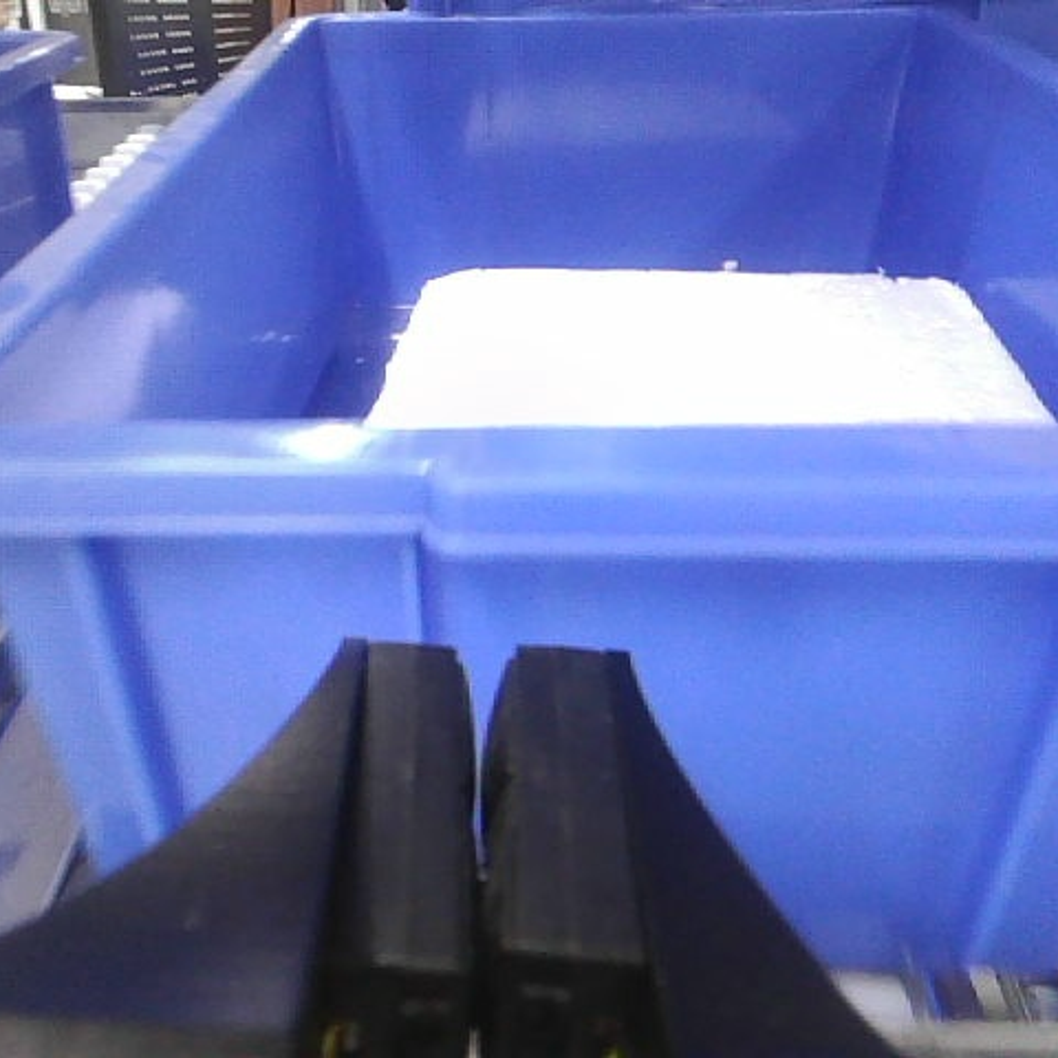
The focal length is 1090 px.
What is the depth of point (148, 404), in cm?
32.2
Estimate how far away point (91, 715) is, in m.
0.253
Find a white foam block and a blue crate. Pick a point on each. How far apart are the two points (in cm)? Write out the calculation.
White foam block: at (708, 353), depth ≈ 43.2 cm
Blue crate: at (501, 552), depth ≈ 19.2 cm
Difference across the image ≈ 11.3 cm
Depth difference = 43.2 − 19.2 = 24.0 cm
Straight-line distance = √(difference across the image² + depth difference²) = √(11.3² + 24.0²) = 26.5 cm
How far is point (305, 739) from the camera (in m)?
0.096
